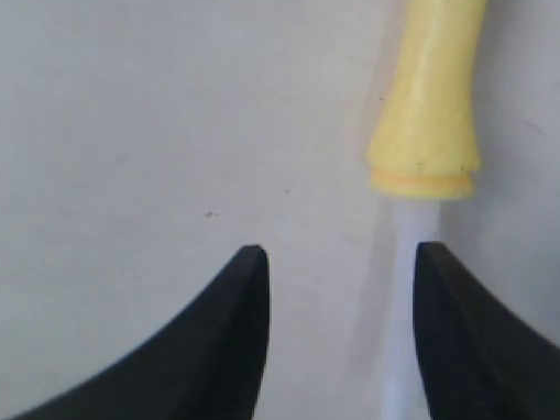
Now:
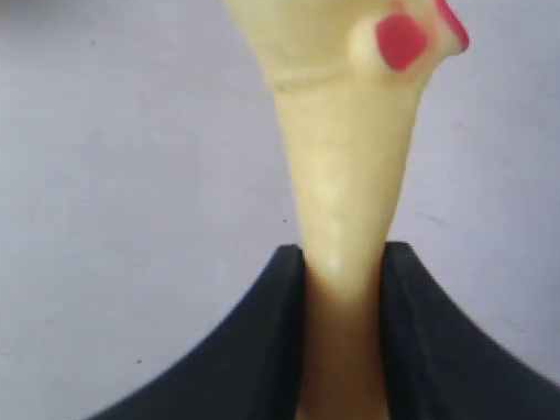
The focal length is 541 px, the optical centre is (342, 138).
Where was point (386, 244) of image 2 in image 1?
on the gripper
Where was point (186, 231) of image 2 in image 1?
[278, 90]
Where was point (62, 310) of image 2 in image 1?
[140, 148]
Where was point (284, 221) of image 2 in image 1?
[381, 99]
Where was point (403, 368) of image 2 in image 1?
on the gripper
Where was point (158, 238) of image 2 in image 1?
[249, 91]
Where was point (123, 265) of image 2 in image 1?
[209, 113]
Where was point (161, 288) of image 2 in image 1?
[244, 144]
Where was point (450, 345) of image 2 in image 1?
on the gripper
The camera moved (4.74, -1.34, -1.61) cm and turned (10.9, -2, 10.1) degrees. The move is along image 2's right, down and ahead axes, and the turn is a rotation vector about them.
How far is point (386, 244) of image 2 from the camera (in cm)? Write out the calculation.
Same point in image 1: it moves with the camera, so can't triangulate
Depth ≈ 11.4 cm
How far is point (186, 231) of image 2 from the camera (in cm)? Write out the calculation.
Same point in image 1: (278, 90)
Lens distortion: small
Without the rotation = (278, 90) rotated by (-10.9, 2, -10.1) degrees = (299, 203)
Disparity in x = 299 − 186 = 113 px
Pixels from centre = 299 − 342 = -43 px
Depth = (focal length × move right − pixels from centre × move ahead) / disparity = (541 × 4.74 − (-43) × (-1.61)) / 113 = (2564.34 − 69.23) / 113 = 2495.11 / 113 = 22.1 cm
